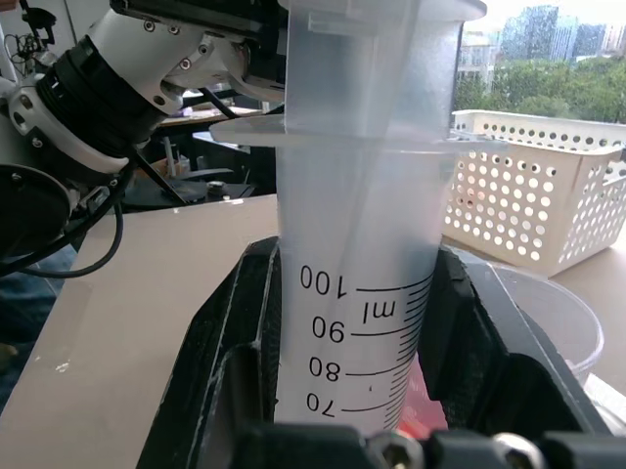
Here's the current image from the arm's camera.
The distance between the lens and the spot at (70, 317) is 36.2 centimetres.
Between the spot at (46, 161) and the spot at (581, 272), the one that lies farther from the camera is the spot at (581, 272).
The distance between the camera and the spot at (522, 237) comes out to 39.0 centimetres.
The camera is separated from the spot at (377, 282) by 7.8 centimetres.
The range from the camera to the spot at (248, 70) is 12.2 centimetres.
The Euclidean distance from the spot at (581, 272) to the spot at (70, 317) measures 51.0 centimetres.
